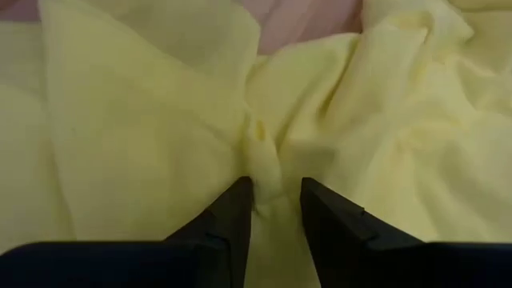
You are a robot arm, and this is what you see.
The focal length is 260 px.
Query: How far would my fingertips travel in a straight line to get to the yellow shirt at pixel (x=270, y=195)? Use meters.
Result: Estimated at 0.005 meters.
